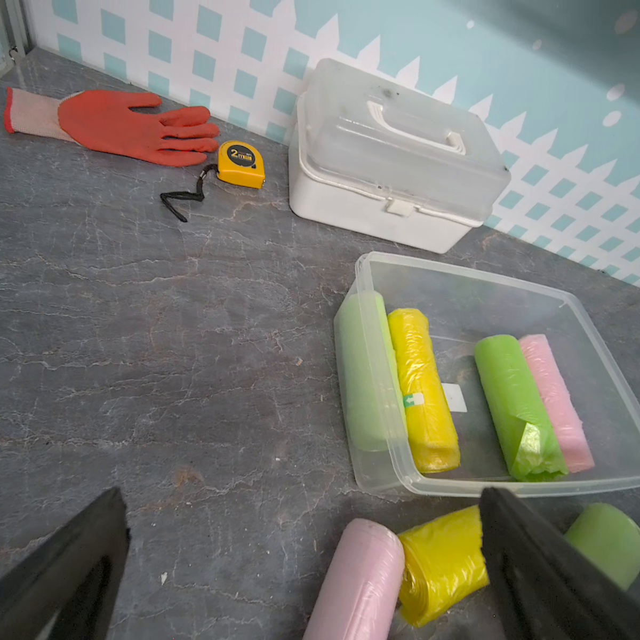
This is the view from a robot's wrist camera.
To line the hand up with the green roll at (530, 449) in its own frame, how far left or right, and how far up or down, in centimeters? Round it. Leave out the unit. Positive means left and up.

(-22, -18)

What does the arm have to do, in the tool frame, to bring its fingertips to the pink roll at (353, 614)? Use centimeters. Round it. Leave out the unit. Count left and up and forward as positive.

(-3, -17, +6)

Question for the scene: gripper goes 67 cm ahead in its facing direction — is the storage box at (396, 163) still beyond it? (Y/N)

N

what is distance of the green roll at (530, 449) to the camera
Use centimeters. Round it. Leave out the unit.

35

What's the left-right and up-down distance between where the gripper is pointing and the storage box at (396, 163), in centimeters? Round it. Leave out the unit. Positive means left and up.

(-11, +4)

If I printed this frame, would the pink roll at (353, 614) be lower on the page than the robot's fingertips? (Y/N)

Y

